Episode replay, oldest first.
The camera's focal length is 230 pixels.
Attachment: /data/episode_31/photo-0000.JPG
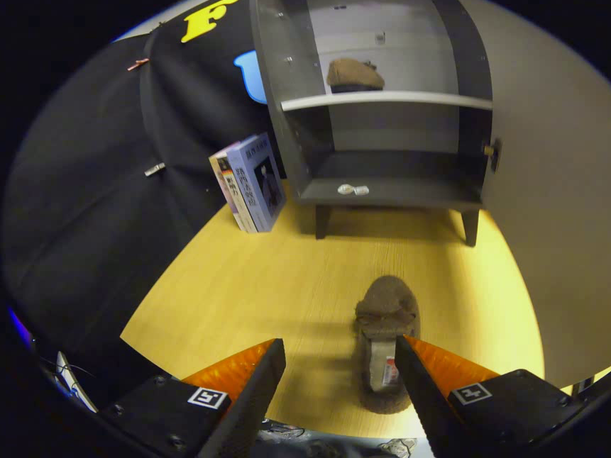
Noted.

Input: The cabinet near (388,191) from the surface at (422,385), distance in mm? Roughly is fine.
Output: about 379 mm
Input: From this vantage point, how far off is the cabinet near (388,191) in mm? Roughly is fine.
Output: about 402 mm
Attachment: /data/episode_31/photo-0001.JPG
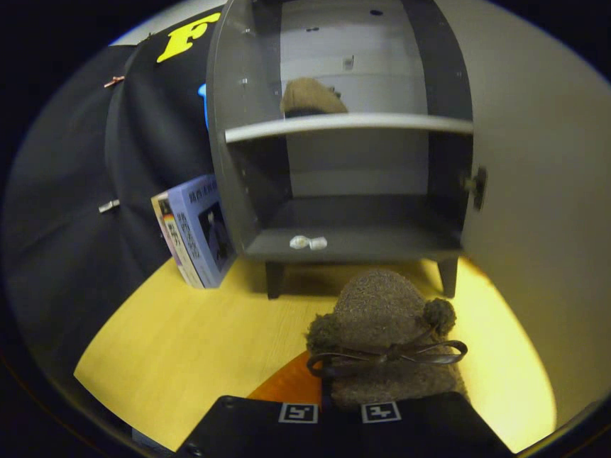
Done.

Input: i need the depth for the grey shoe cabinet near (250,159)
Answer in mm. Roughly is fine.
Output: about 360 mm
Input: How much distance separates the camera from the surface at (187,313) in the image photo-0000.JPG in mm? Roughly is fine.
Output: about 415 mm
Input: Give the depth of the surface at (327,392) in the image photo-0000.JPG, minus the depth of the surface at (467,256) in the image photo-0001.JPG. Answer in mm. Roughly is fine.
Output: -42 mm
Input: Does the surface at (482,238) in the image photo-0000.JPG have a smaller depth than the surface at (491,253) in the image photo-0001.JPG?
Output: nope
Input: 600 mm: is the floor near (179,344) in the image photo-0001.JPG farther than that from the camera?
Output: nope
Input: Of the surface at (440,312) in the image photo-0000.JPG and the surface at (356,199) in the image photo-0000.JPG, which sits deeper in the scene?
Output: the surface at (356,199) in the image photo-0000.JPG
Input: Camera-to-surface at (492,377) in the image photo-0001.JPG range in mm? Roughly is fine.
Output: about 162 mm
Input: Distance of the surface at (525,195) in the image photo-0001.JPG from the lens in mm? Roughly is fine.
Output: about 141 mm
